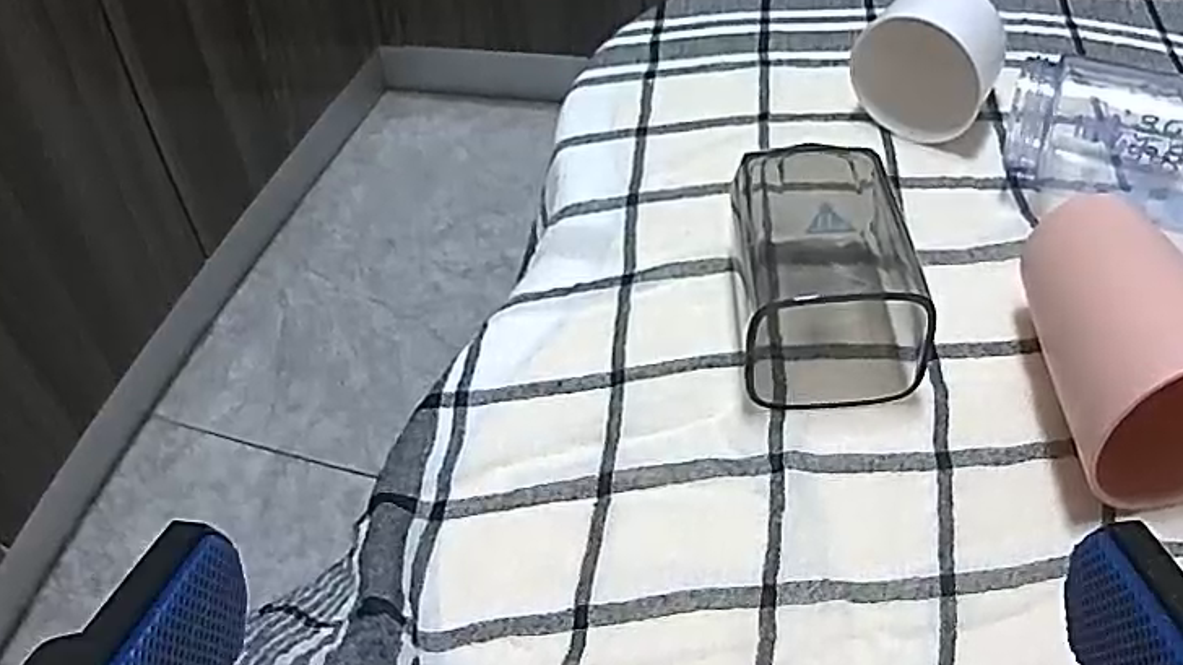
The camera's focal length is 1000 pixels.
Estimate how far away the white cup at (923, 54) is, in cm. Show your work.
Real span: about 6.5 cm
Edge pixels: (870, 26), (990, 90)
Span in pixels = sqrt((990 - 870)^2 + (90 - 26)^2) = 136 px
Distance = focal length * real span / span in pixels = 1000 * 6.5 / 136 = 47.8 cm
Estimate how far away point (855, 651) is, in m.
0.29
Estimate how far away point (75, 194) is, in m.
0.82
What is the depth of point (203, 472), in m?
0.94
